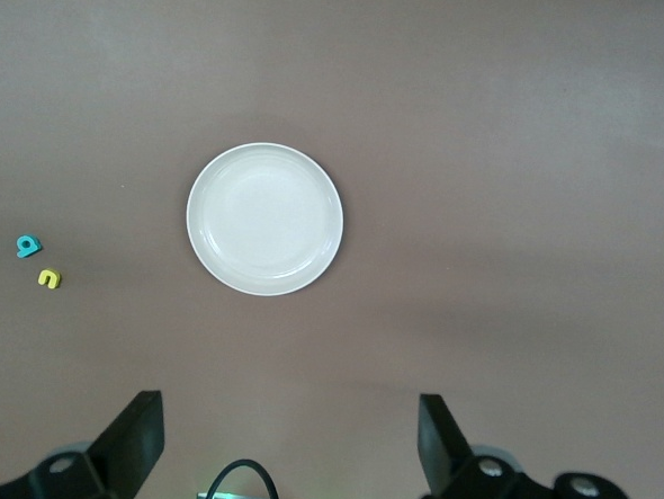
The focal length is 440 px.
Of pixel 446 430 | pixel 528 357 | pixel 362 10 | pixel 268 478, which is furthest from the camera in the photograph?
pixel 268 478

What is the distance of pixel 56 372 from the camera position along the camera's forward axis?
634 millimetres

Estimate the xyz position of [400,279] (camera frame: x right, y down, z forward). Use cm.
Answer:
(9.3, 4.2, 60.3)

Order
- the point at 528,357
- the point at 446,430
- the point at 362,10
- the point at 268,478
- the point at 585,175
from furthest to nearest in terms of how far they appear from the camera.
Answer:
the point at 268,478, the point at 528,357, the point at 585,175, the point at 362,10, the point at 446,430

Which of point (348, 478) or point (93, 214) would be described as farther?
point (348, 478)

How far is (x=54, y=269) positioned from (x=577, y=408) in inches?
30.98

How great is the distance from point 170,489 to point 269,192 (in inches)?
19.97

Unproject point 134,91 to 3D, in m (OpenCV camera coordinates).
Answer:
(-0.246, -0.196, 0.532)

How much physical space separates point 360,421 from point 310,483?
0.453 ft

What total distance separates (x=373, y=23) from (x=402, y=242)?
27.6cm

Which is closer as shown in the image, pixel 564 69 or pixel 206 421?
pixel 564 69

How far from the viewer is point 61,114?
1.765ft

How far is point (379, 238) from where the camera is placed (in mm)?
587

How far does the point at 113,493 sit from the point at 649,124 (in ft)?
2.21

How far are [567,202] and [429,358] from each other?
11.23 inches

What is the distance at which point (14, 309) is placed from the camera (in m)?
0.61

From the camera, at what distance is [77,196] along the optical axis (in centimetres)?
56.5

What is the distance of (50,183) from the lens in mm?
560

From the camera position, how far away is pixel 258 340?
2.049 ft

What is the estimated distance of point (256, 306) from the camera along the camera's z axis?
0.61 metres

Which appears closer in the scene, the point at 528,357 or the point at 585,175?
the point at 585,175

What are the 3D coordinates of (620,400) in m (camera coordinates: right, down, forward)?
(0.433, 0.226, 0.658)

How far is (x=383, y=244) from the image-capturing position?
0.59m
